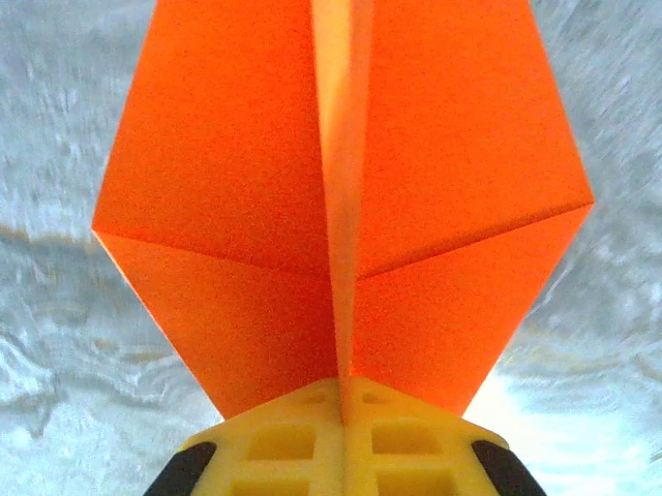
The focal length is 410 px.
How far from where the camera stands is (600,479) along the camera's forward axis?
171 millimetres

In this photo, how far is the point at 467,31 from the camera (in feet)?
0.25

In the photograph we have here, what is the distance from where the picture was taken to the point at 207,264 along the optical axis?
0.08 m

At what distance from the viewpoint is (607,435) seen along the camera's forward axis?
16.8cm

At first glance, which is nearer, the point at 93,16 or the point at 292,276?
the point at 292,276

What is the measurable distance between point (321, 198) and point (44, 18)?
102 millimetres

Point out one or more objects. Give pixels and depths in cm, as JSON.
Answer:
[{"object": "orange paper", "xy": [238, 207], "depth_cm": 7.9}]

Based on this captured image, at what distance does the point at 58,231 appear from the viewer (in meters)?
0.12

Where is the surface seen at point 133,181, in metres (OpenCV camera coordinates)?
(-0.040, -0.013, 0.079)

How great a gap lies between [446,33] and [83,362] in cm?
13.8

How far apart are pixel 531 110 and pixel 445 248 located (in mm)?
31

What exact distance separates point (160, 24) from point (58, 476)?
14.3 cm

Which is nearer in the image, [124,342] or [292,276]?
[292,276]

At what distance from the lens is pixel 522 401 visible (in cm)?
15.9

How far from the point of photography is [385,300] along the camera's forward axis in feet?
0.27

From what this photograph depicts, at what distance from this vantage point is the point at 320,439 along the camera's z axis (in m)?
0.06

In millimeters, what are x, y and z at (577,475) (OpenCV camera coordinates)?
(102, 96, 169)

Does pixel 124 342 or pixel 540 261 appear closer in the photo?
pixel 540 261
